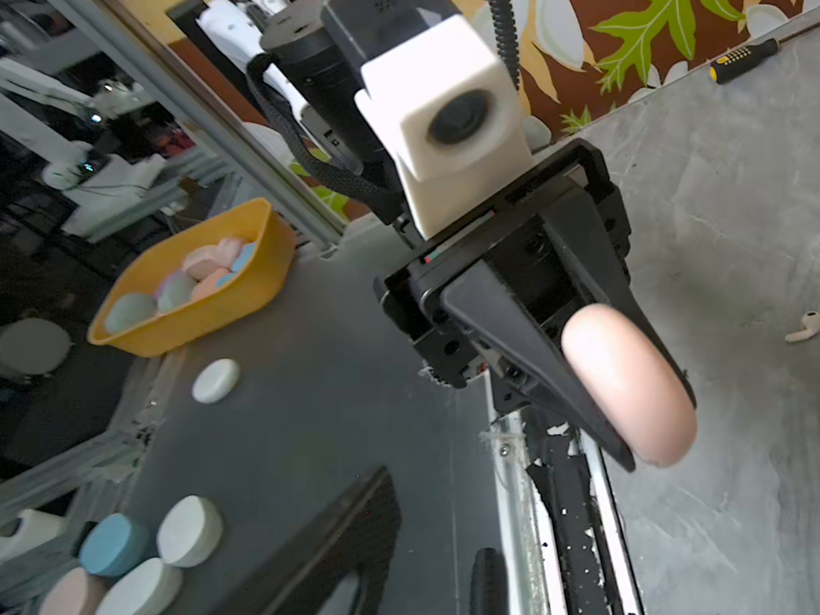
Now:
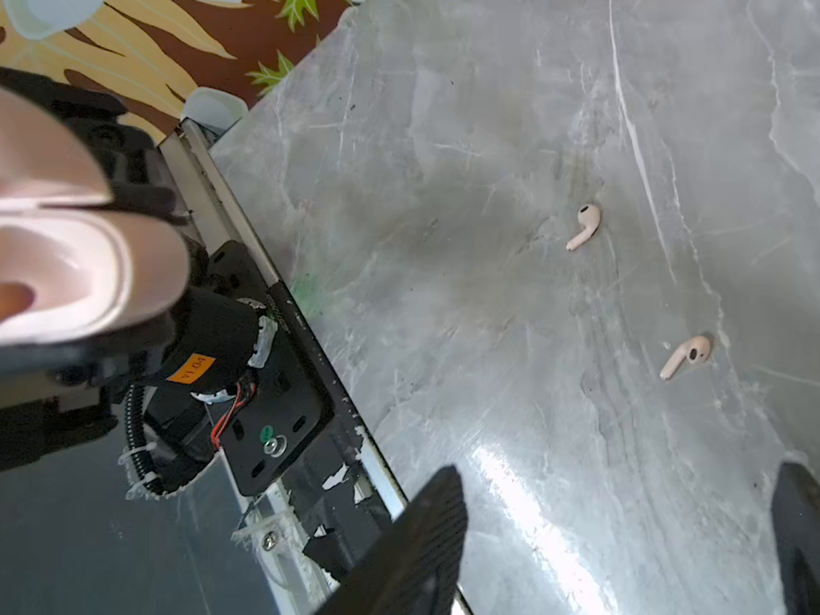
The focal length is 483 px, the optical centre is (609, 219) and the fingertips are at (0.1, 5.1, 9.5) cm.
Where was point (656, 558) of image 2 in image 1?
out of view
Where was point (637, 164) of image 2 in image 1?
out of view
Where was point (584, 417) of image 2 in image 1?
[766, 481]
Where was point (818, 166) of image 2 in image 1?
out of view
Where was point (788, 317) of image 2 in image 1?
out of view
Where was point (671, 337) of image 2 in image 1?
out of view
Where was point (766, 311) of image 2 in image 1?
out of view
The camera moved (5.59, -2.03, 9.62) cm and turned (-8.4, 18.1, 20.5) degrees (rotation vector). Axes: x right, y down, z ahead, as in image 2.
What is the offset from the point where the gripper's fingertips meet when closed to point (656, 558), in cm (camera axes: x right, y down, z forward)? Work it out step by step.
Match in image 1: out of view, so can't triangulate
Depth ≈ 24.4 cm
Right of the camera ≈ 2.4 cm
Down from the camera ≈ 16.0 cm
Offset = (right, down, depth) - fingertips = (2.4, 16.0, 24.4) - (0.1, 5.1, 9.5) = (2.3, 10.9, 14.9) cm
Between the fingers? no
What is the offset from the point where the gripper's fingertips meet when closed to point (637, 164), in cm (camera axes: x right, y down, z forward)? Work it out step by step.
Match in image 1: out of view, so can't triangulate
Depth ≈ 34.3 cm
Right of the camera ≈ 2.0 cm
Down from the camera ≈ -3.6 cm
Offset = (right, down, depth) - fingertips = (2.0, -3.6, 34.3) - (0.1, 5.1, 9.5) = (1.9, -8.7, 24.8) cm
Between the fingers? no
